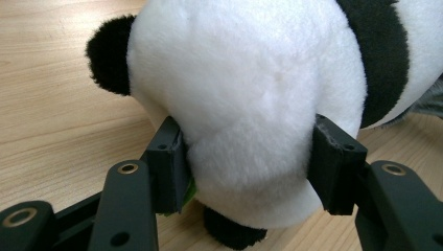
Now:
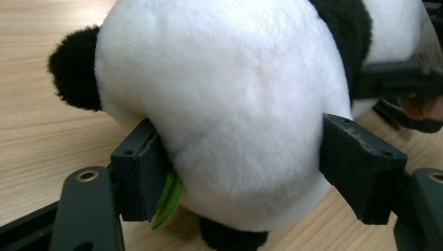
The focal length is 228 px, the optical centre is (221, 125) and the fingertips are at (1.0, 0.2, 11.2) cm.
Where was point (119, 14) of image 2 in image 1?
[154, 8]
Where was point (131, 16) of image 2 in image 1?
[164, 11]
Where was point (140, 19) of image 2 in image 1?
[173, 15]
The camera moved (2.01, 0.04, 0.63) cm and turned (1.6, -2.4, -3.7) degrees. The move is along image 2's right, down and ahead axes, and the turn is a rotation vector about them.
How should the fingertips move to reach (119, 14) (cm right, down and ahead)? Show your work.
In image 1: (154, 8)
Lens distortion: small
Corrected for the turn = (154, 8) rotated by (-1.6, 2.4, 3.7) degrees = (172, 13)
Disparity in x = 172 - 119 = 53 px
Pixels from centre = 172 - 221 = -49 px
Depth = (focal length × move right - pixels from centre × move ahead) / disparity = (228 × 2.01 - (-49) × 0.63) / 53 = (458.28 - (-30.87)) / 53 = 489.15 / 53 = 9.2 cm
Right of the camera = (x - centre x) × depth / focal length = (119 - 221) × 9.2 / 228 = -4.1 cm
Down from the camera = (y - centre y) × depth / focal length = (14 - 125) × 9.2 / 228 = -4.5 cm
From the fingertips = (right, down, depth) - fingertips = (-4.1, -4.5, 9.2) - (1.0, 0.2, 11.2) = (-5.1, -4.7, -2.0) cm
Would closing now pinch that exact spot? no
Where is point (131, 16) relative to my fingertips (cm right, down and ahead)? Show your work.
In image 1: (164, 11)
Lens distortion: small
Corrected for the turn = (164, 11) rotated by (-1.6, 2.4, 3.7) degrees = (182, 17)
Disparity in x = 182 - 131 = 51 px
Pixels from centre = 182 - 221 = -39 px
Depth = (focal length × move right - pixels from centre × move ahead) / disparity = (228 × 2.01 - (-39) × 0.63) / 51 = (458.28 - (-24.57)) / 51 = 482.85 / 51 = 9.5 cm
Right of the camera = (x - centre x) × depth / focal length = (131 - 221) × 9.5 / 228 = -3.8 cm
Down from the camera = (y - centre y) × depth / focal length = (16 - 125) × 9.5 / 228 = -4.5 cm
From the fingertips = (right, down, depth) - fingertips = (-3.8, -4.5, 9.5) - (1.0, 0.2, 11.2) = (-4.8, -4.7, -1.7) cm
Would closing now pinch that exact spot? no
